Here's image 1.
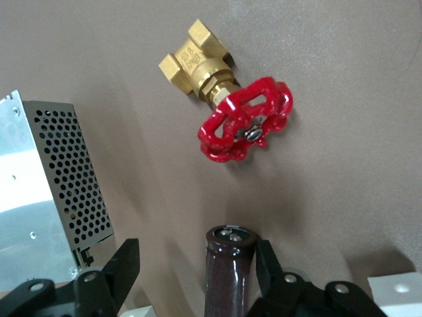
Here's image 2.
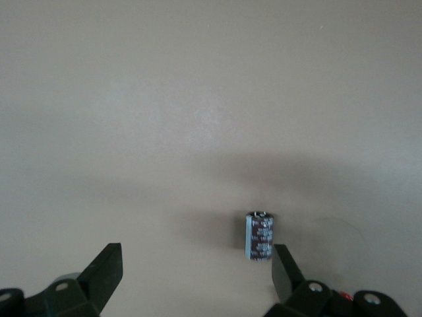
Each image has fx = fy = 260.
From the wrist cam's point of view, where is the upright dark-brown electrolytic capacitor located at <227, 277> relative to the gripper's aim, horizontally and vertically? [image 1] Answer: Move 2 cm to the right and 0 cm down to align with the upright dark-brown electrolytic capacitor located at <227, 277>.
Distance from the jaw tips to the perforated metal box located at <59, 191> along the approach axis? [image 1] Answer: 1 cm more.
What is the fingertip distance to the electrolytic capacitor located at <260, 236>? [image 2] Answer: The electrolytic capacitor located at <260, 236> is 12 cm away.
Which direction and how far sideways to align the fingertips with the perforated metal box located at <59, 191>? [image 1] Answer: 9 cm to the left to line up with the perforated metal box located at <59, 191>.
